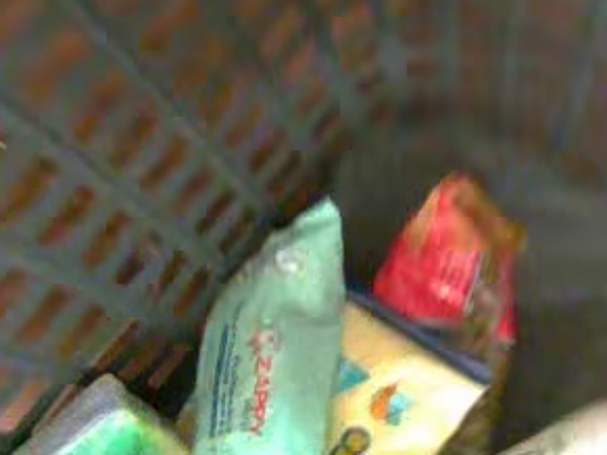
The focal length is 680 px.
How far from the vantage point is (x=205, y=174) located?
29.8 cm

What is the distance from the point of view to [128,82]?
242 mm

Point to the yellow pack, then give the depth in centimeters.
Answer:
(397, 408), 28.9 centimeters

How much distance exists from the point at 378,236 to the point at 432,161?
5.4 cm

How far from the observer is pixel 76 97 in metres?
0.228

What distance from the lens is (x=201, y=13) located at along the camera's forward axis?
0.248 meters

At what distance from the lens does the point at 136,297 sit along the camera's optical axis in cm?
30.2

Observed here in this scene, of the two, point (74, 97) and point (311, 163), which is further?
point (311, 163)

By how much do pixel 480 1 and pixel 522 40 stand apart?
0.024 metres

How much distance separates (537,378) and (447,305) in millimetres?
65

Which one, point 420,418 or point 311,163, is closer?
point 420,418

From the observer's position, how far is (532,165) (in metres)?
0.356

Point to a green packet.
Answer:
[265, 374]

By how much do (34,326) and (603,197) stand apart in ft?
0.865

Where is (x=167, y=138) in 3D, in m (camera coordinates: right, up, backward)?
(-0.050, 0.033, -0.270)

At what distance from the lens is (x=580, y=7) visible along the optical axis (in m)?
0.243

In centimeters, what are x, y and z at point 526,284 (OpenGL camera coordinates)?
(11.7, -3.0, -34.1)

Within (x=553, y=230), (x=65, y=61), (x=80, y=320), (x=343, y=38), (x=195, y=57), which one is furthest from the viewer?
(x=553, y=230)

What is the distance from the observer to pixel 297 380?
0.936 ft
